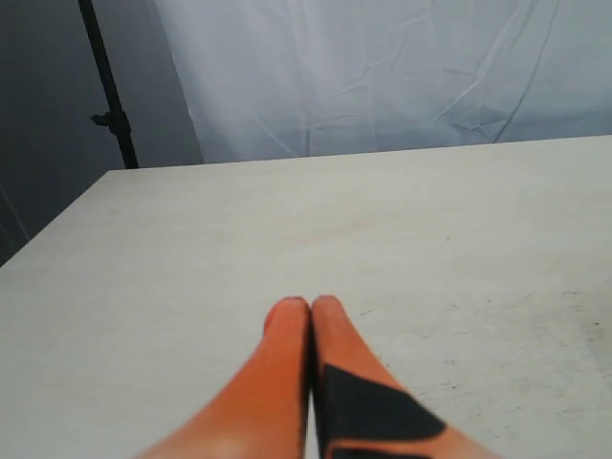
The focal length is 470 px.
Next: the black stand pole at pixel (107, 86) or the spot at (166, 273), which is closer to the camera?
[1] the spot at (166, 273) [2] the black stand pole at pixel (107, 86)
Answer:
1
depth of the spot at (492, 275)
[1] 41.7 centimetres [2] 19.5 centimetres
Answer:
1
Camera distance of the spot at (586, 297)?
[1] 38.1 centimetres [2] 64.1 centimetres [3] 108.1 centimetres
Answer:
1
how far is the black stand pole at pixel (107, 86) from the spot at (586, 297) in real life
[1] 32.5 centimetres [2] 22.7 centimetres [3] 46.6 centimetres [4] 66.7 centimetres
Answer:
4
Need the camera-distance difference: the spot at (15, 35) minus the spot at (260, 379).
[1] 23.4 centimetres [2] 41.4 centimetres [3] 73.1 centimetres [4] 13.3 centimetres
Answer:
3
